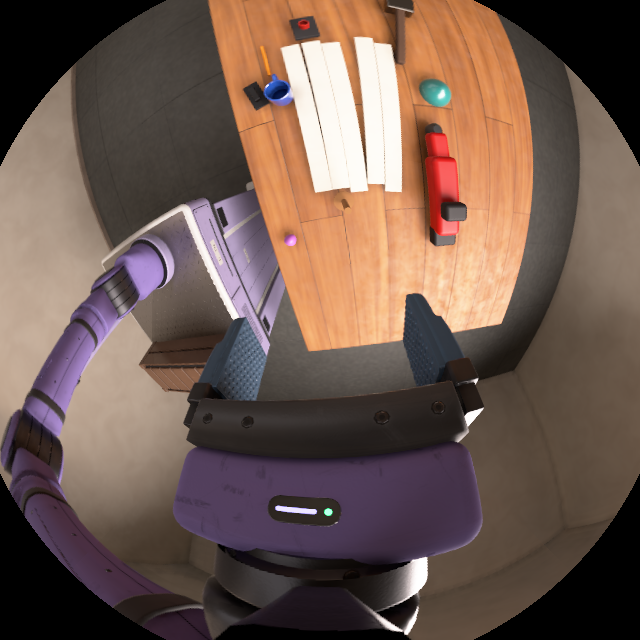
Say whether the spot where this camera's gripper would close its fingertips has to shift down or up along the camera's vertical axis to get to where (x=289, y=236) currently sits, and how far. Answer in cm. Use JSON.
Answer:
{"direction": "up", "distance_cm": 25.7}

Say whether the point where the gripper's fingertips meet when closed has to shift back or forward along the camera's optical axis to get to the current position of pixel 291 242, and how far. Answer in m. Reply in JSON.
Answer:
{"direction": "forward", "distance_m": 0.480}

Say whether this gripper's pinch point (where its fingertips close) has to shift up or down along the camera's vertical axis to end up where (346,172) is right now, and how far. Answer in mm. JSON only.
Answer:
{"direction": "up", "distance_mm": 411}

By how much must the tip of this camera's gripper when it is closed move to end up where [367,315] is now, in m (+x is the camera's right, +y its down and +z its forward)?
(0.181, -0.023, 0.691)

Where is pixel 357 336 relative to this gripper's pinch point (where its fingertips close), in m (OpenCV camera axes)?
(0.154, 0.064, 0.767)

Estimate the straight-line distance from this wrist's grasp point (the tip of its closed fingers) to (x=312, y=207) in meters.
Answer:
0.55

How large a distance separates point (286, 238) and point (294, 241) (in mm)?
26

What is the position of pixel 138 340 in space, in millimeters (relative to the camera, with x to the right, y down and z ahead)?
(-2054, 232, 1801)

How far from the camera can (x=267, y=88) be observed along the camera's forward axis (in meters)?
0.29

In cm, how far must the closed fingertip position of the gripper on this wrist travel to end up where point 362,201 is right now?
56.0

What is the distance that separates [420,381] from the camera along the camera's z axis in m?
0.10

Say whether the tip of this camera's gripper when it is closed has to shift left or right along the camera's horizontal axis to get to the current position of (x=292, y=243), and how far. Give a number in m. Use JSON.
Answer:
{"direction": "left", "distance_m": 0.088}

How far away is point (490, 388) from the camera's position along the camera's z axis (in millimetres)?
2411

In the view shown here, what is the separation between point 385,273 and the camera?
70.1 cm

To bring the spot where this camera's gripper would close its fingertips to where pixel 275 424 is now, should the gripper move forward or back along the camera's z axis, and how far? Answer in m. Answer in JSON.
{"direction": "back", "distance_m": 0.070}

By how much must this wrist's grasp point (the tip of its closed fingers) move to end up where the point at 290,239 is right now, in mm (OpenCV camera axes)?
(-93, -247, 474)

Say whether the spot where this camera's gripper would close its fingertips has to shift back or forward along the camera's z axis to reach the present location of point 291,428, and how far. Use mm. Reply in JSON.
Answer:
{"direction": "back", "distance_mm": 72}

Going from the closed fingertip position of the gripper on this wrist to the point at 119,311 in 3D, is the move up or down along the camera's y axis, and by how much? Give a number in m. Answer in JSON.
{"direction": "up", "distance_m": 0.028}

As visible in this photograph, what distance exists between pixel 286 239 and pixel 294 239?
0.080ft

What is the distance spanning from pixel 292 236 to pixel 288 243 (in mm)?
25
